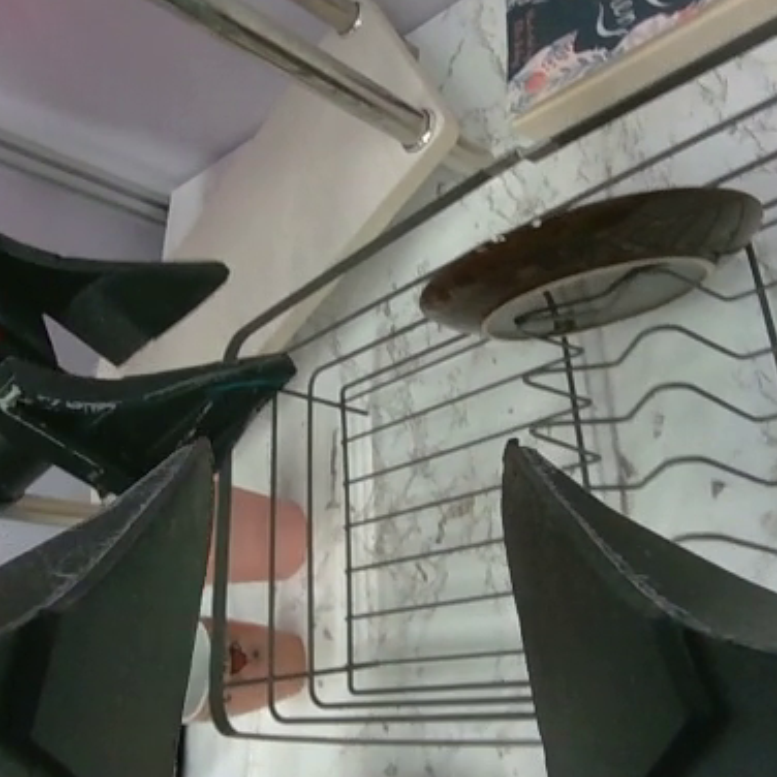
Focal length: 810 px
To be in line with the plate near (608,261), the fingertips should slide 3.9 inches to the right.
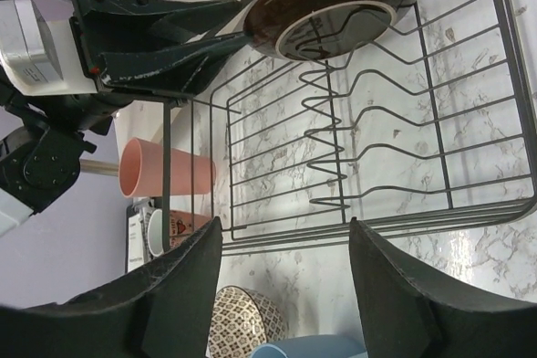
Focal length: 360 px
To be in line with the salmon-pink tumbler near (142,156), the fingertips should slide 7.8 inches to the left.
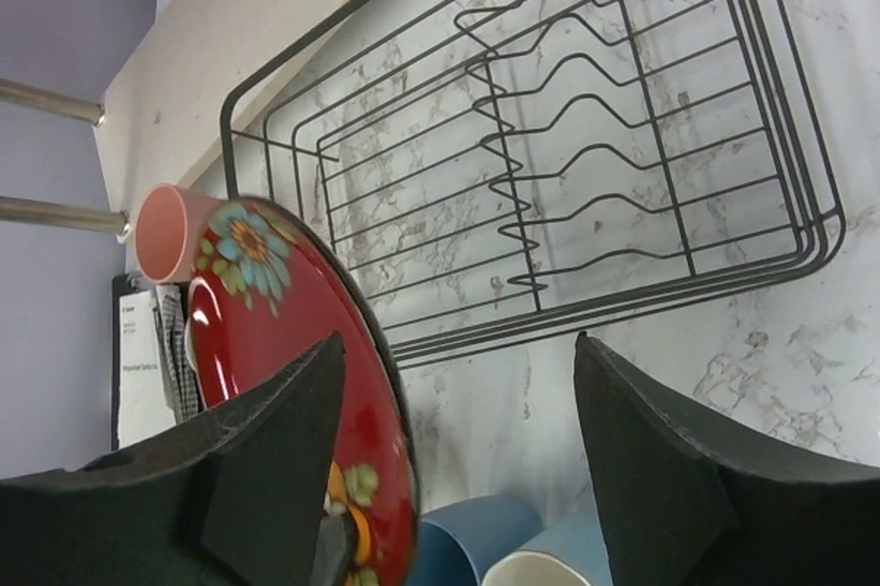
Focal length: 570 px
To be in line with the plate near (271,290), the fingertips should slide 2.8 inches to the left.
